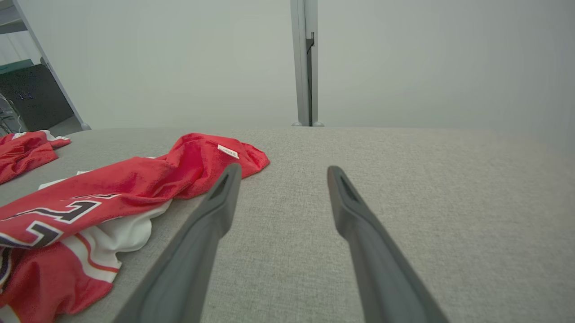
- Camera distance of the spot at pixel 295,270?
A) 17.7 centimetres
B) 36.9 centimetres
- A
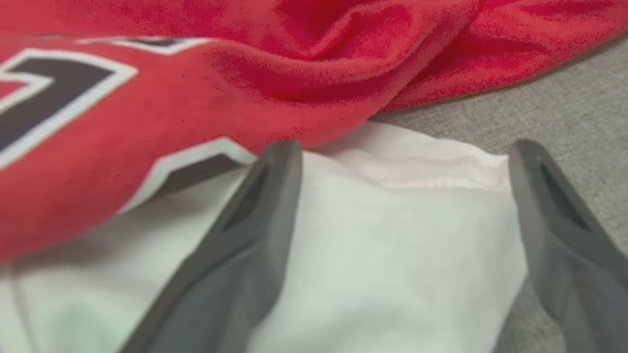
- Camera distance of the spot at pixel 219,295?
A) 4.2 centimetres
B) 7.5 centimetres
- B
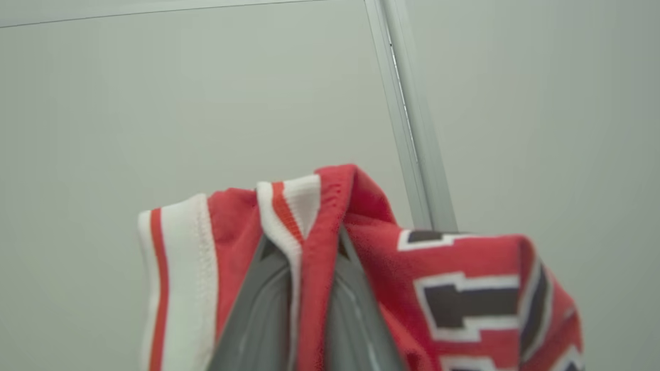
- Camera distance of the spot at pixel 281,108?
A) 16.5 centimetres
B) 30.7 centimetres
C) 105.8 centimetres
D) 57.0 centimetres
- D
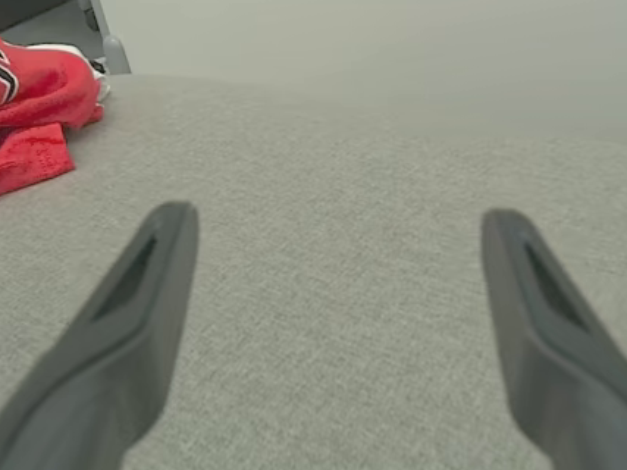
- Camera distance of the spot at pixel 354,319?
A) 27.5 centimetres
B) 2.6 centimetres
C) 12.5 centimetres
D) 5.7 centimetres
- A
